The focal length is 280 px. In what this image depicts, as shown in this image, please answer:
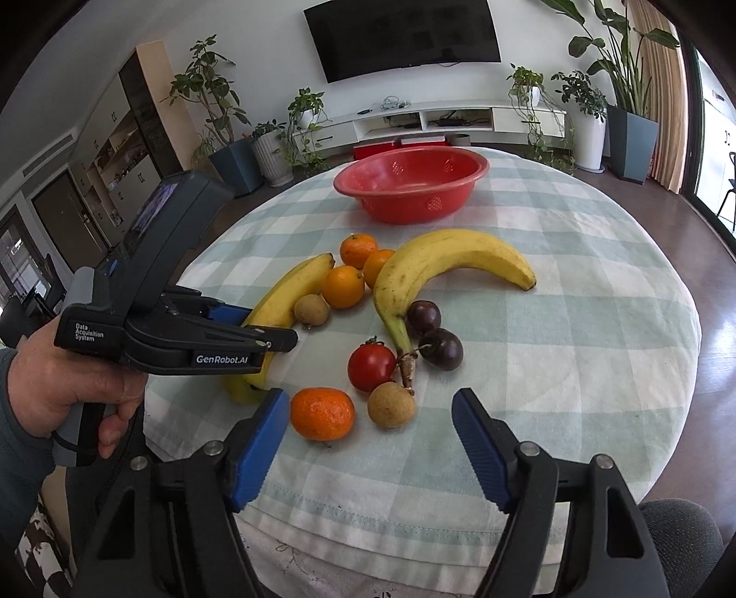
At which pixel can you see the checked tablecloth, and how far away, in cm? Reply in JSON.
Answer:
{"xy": [575, 368], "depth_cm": 15.3}

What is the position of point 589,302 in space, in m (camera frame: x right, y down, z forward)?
(0.185, -0.014, 0.183)

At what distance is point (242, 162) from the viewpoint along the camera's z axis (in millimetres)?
2063

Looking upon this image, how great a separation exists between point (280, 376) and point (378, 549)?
0.491 ft

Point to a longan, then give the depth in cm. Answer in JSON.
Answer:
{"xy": [391, 405], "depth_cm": 15.2}

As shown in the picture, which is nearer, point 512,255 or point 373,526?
point 373,526

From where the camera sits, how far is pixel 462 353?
171 mm

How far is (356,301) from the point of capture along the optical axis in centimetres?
23.4

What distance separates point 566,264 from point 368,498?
256 mm

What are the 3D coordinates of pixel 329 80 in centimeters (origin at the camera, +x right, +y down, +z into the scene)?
(-32.1, -192.8, 164.1)

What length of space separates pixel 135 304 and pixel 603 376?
282 mm

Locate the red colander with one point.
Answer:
(411, 188)

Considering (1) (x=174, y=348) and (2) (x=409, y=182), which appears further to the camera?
(2) (x=409, y=182)

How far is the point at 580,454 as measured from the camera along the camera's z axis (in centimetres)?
11.5

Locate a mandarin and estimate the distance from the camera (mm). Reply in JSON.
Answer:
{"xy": [322, 413], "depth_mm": 147}

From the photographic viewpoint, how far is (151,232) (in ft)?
0.314

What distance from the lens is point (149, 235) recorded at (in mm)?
96

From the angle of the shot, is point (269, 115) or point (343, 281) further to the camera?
point (269, 115)

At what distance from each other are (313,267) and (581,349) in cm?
22.8

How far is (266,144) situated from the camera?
1883 millimetres

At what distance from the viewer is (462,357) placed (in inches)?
6.73
